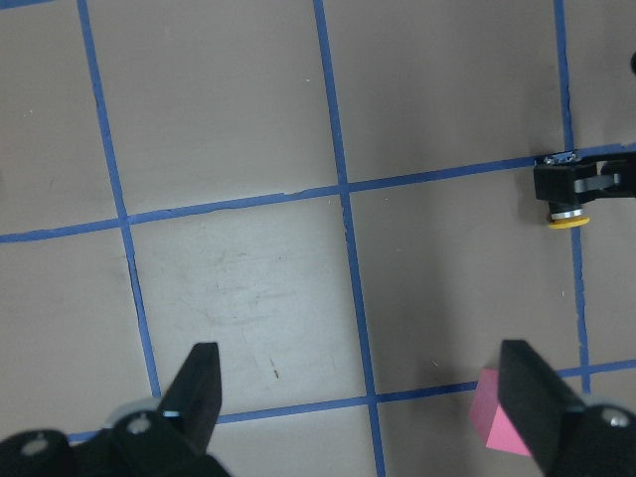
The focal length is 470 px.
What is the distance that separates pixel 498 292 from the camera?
0.50 metres

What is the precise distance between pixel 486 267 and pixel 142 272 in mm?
371

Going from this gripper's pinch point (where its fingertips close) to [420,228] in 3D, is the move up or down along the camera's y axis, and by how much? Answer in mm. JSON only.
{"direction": "up", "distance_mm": 48}

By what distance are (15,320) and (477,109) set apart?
547 millimetres

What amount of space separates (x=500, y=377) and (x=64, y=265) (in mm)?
493

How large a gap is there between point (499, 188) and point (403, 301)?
157 millimetres

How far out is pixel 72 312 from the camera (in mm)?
509

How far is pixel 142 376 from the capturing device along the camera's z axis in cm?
51.8

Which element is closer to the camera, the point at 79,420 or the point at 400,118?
the point at 400,118

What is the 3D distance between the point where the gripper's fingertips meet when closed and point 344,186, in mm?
344

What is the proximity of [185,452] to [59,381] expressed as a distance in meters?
0.53

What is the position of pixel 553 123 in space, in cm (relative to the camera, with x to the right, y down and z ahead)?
(23.6, -11.8, 48.2)

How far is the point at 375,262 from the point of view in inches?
19.72

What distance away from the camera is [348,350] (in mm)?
513

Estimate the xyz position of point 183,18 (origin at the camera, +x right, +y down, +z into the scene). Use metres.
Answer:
(-0.144, -0.222, 0.470)

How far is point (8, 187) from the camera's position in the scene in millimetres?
492

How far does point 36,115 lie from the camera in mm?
482

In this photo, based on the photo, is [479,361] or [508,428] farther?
[479,361]

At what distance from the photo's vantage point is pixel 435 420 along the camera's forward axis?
1.715 feet

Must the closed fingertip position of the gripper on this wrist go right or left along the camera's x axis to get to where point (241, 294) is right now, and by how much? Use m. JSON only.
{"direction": "left", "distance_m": 0.103}

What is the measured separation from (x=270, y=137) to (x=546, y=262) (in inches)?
12.71

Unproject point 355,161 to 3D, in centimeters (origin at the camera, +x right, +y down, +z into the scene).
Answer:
(3.1, -7.9, 48.7)

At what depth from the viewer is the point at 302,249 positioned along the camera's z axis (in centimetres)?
49.9

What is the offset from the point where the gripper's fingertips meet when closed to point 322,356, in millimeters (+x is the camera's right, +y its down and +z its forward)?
(-15, 93, 355)
